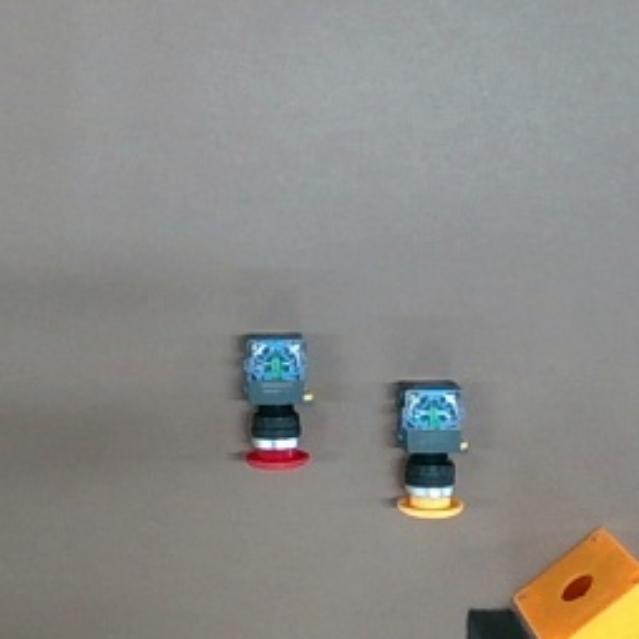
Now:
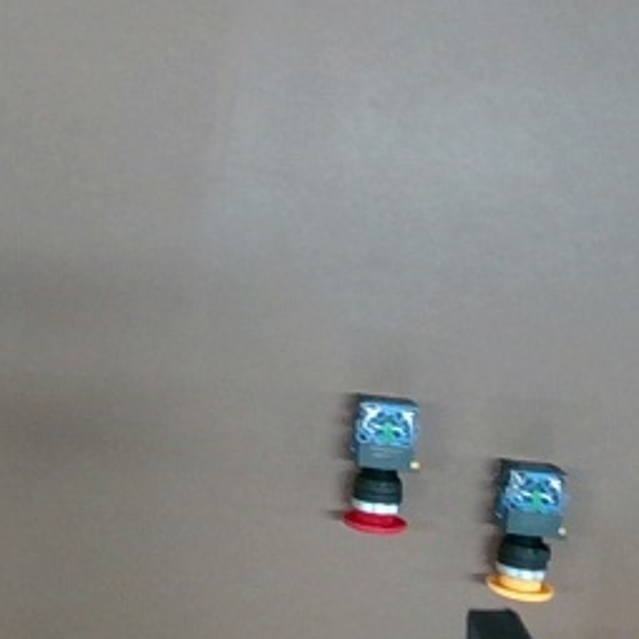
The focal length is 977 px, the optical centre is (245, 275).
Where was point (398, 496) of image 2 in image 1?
[297, 430]
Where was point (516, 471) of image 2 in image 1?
[411, 391]
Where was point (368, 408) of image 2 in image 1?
[254, 347]
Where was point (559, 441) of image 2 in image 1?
[452, 356]
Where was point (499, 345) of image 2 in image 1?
[381, 269]
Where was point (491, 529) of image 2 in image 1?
[396, 452]
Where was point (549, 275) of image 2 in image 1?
[422, 193]
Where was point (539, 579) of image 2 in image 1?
[447, 495]
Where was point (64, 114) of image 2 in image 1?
out of view
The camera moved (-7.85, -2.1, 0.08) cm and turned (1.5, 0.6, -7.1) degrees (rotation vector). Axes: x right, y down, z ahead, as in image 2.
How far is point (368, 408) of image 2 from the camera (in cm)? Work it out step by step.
Match in image 1: (254, 347)
Lens distortion: small
Corrected for the turn = (254, 347) rotated by (-1.5, -0.6, 7.1) degrees = (233, 373)
Shift in x = 233 - 368 = -135 px
Pixels from centre = 233 - 245 = -12 px
Depth = (focal length * move right - pixels from centre * move ahead) / shift = (977 * (-7.85) - (-12) * 0.08) / (-135) = (-7669.45 - (-0.96)) / (-135) = -7668.49 / (-135) = 56.8 cm
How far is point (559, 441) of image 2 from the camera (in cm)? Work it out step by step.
Match in image 1: (452, 356)
Lens distortion: small
Corrected for the turn = (452, 356) rotated by (-1.5, -0.6, 7.1) degrees = (429, 406)
Shift in x = 429 - 559 = -130 px
Pixels from centre = 429 - 245 = 184 px
Depth = (focal length * move right - pixels from centre * move ahead) / shift = (977 * (-7.85) - 184 * 0.08) / (-130) = (-7669.45 - 14.72) / (-130) = -7684.17 / (-130) = 59.1 cm
